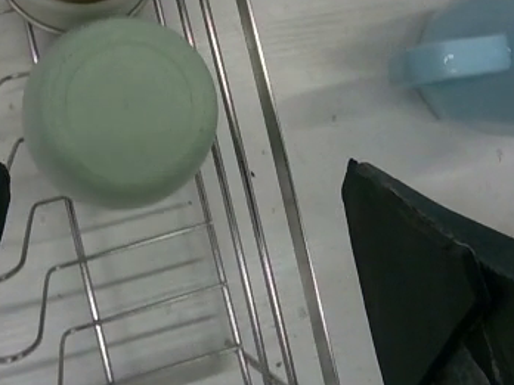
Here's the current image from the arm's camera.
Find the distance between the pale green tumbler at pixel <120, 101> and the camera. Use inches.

Its depth is about 6.6 inches.

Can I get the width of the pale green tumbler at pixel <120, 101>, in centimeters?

About 5.7 centimeters, judging by the image.

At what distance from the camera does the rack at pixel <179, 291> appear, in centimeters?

About 29.6 centimeters.

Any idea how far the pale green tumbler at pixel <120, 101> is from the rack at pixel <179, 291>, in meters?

Somewhere around 0.161 meters.

